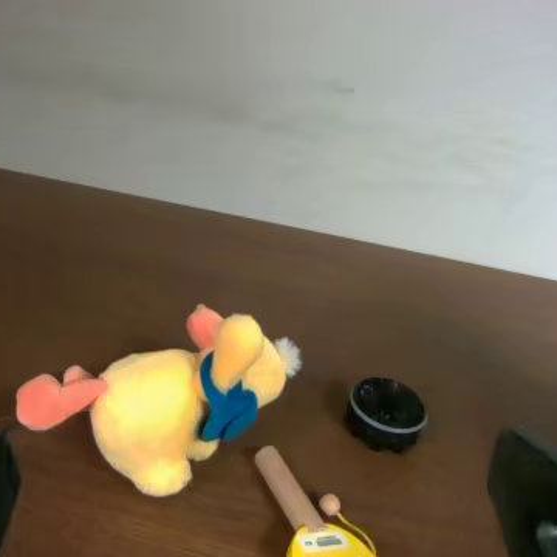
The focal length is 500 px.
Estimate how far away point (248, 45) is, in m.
0.547
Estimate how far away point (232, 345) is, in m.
0.253
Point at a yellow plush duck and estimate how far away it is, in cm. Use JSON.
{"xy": [170, 409], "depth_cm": 26.4}
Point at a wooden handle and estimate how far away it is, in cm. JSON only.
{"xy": [302, 503], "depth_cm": 27.2}
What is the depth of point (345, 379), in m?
0.388
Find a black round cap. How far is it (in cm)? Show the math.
Position in the image: (387, 413)
Endpoints: (350, 397), (422, 433)
Size in pixels = √((422 − 350)² + (433 − 397)²) = 80 px
True size ≈ 5.0 cm
Distance from the camera = focal length × true size / size in pixels = 500 × 5.0 / 80 = 31.2 cm
